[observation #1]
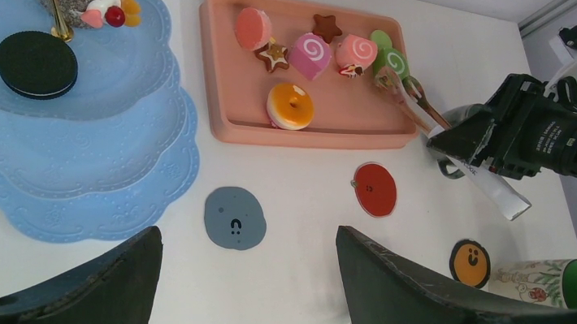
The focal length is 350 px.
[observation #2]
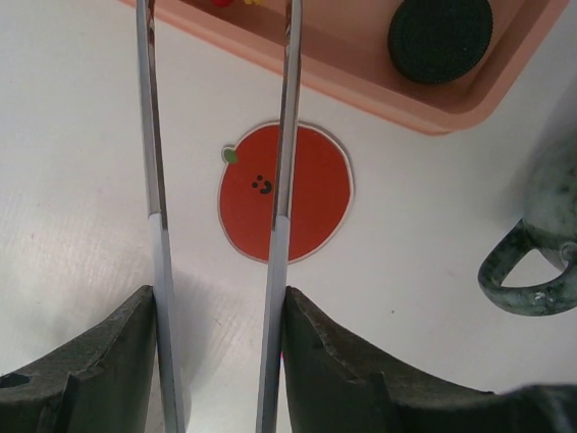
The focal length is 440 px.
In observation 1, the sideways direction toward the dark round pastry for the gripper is left.
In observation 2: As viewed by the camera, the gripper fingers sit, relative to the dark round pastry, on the left.
